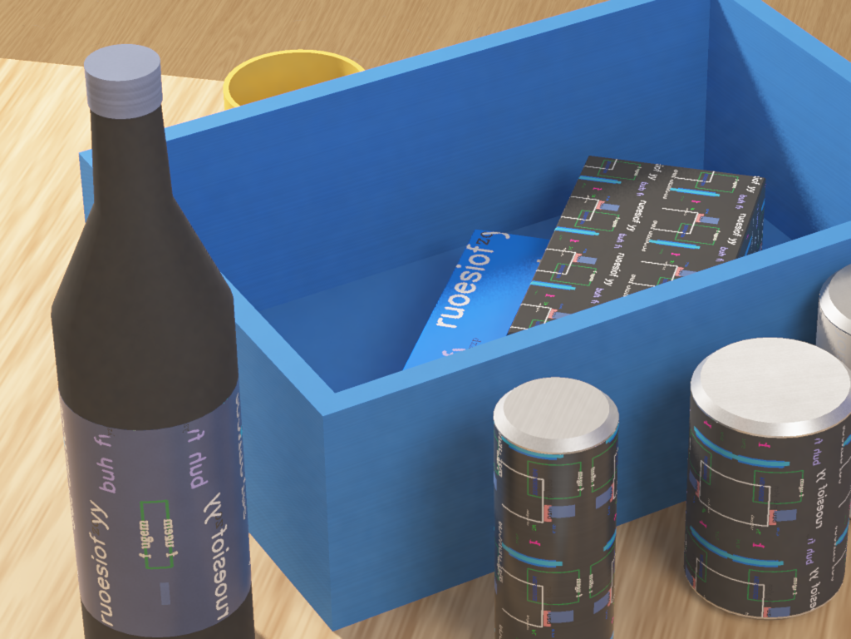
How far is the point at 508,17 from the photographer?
3538 millimetres

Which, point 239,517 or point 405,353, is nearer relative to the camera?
point 239,517

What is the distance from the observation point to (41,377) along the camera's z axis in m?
1.511

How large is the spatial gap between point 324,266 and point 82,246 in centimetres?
37.1

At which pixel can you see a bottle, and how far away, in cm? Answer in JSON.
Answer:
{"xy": [149, 388], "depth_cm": 120.4}

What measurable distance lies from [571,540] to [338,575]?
0.123 meters

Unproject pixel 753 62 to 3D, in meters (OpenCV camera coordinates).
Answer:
(0.176, -0.137, 1.585)

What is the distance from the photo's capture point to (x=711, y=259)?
1485 mm

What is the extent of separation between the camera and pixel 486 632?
4.387 ft

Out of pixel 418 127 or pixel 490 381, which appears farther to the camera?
pixel 418 127

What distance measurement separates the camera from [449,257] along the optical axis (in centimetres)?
159.4

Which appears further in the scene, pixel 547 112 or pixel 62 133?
pixel 62 133

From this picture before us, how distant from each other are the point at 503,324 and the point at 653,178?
0.137 meters

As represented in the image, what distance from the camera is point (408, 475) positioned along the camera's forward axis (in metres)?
1.316

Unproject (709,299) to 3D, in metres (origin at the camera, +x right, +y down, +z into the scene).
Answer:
(0.130, -0.009, 1.357)

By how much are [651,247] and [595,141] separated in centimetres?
13.6

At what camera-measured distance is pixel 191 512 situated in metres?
1.244

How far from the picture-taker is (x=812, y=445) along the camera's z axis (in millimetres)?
1284
